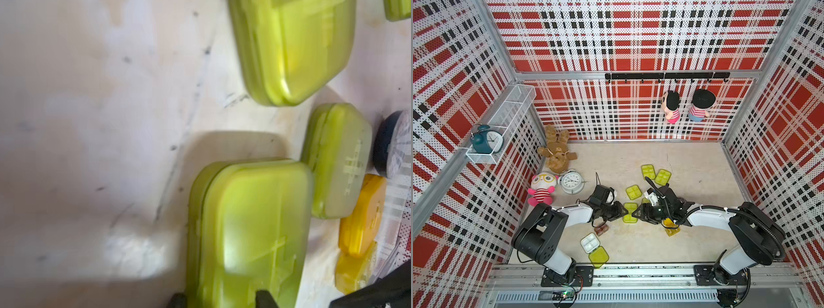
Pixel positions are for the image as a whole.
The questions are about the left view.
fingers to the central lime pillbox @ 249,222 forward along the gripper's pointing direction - 9 millimetres
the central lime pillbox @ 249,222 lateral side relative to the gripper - Right
